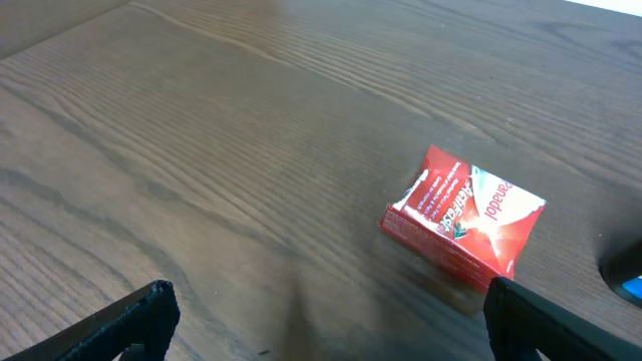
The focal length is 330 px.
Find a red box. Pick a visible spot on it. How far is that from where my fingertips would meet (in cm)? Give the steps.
Where the fingertips would meet: at (319, 296), depth ≈ 9.5 cm
Red box: at (462, 217), depth ≈ 20.3 cm
Forward = object depth - fingertip depth = 20.3 - 9.5 = 10.8 cm
Right of the fingertips ≈ 8.8 cm
Down from the fingertips ≈ -1.1 cm
Total distance = √(forward² + right² + down²) = √(10.8² + 8.8² + (-1.1)²) = 14.0 cm
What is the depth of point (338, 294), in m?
0.208
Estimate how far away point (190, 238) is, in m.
0.231
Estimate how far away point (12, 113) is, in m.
0.311
